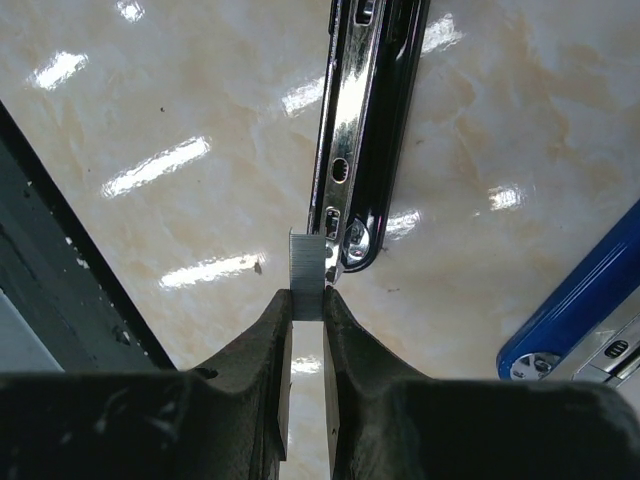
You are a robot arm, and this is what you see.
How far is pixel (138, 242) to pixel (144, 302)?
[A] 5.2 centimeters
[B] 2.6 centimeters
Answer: A
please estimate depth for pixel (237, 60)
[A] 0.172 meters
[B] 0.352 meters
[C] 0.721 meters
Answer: A
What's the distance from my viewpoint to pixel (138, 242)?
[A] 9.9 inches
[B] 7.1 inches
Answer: A
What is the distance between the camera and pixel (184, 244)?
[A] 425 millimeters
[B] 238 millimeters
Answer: B
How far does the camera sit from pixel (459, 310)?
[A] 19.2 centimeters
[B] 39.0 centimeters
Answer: A
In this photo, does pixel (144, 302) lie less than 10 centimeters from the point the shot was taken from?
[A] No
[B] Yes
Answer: A
